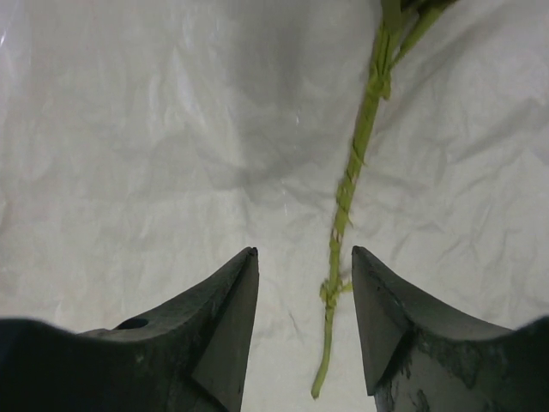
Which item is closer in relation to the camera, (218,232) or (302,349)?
(218,232)

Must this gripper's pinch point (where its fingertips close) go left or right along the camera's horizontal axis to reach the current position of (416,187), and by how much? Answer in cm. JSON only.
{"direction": "right", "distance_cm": 5.5}

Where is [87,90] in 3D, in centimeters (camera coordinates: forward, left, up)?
(19.0, 9.1, 5.6)

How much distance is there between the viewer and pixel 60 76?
0.624 feet

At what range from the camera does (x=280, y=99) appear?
0.168 m

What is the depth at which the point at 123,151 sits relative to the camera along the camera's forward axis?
0.654ft

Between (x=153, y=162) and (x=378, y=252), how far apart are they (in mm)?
126

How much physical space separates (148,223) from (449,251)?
16.3 cm

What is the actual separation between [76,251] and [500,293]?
245mm

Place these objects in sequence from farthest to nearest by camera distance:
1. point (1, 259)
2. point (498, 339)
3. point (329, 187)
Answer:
point (1, 259)
point (329, 187)
point (498, 339)

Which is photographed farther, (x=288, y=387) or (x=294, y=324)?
(x=288, y=387)

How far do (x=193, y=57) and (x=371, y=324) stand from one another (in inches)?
5.34

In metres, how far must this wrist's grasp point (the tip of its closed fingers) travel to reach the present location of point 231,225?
0.066

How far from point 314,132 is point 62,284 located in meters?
0.195

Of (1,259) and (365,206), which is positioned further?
(1,259)

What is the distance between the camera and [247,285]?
12.0 cm

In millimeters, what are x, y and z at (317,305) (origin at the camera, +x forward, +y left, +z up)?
(213, -25, -58)

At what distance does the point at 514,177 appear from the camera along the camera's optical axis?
15.7 cm

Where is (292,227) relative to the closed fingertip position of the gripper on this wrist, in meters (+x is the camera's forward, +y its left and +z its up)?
(0.046, 0.003, 0.009)

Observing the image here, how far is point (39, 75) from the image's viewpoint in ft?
0.632

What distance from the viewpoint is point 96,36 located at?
0.577 feet

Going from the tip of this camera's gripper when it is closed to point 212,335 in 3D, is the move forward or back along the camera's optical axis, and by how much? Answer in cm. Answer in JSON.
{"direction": "back", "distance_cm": 7.0}

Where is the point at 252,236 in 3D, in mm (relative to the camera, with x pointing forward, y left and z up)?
(203, 11, -17)

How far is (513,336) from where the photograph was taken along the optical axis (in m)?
0.036

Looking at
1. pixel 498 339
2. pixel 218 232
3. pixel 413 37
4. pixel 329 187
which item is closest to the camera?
pixel 498 339

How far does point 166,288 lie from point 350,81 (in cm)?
16.2

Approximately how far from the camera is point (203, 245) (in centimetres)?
21.3
